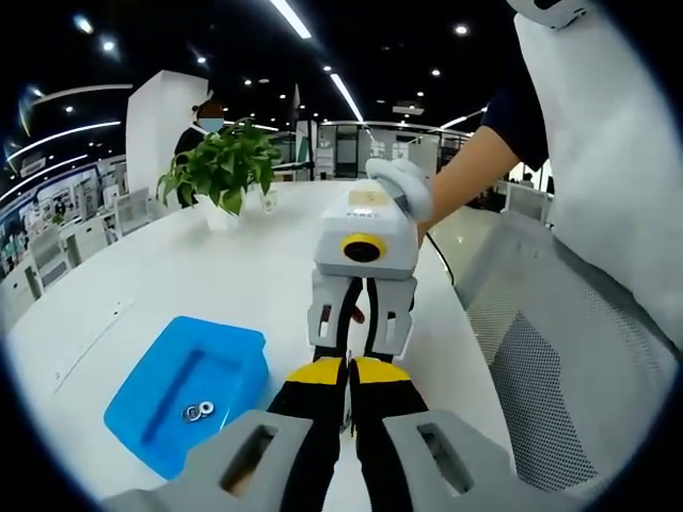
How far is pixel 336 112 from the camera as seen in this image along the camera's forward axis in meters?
4.890

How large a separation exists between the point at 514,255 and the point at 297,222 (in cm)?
59.8

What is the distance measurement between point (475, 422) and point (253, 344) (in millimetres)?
229

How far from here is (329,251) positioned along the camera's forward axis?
0.484ft

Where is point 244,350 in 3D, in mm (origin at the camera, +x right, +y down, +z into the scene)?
(-104, 96, 200)

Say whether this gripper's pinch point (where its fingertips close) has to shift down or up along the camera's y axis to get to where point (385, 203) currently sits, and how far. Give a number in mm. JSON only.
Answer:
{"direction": "up", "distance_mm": 91}

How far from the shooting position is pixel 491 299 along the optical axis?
0.957 feet

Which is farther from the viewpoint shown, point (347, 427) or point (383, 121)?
point (383, 121)

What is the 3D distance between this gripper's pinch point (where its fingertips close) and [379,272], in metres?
0.069

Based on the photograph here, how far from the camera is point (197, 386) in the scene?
17.0 centimetres

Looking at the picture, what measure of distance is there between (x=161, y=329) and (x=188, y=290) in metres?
0.107

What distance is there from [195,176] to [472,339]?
70.3 centimetres

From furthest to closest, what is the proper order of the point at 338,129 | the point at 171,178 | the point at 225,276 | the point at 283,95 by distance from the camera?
the point at 338,129, the point at 283,95, the point at 171,178, the point at 225,276

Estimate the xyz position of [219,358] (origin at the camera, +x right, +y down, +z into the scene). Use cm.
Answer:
(-14.7, 11.9, 21.1)

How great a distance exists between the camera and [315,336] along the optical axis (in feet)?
0.531

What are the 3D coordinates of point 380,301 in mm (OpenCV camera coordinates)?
(26, 34, 169)

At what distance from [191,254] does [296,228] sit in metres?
0.304

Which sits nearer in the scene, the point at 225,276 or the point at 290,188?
the point at 225,276

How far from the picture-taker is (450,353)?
0.231 meters

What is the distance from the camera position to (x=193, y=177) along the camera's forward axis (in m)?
0.486

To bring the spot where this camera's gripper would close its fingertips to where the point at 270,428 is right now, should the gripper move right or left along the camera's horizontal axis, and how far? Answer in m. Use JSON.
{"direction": "left", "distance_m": 0.026}

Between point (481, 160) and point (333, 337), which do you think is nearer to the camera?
point (333, 337)

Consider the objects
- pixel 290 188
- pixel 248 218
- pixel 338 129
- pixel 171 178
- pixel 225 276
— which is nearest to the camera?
pixel 225 276

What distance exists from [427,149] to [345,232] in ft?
20.355

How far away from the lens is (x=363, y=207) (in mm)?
131

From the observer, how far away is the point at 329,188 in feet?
4.500

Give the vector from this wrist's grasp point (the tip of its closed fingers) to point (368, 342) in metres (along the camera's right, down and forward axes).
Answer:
(0.013, 0.006, 0.044)
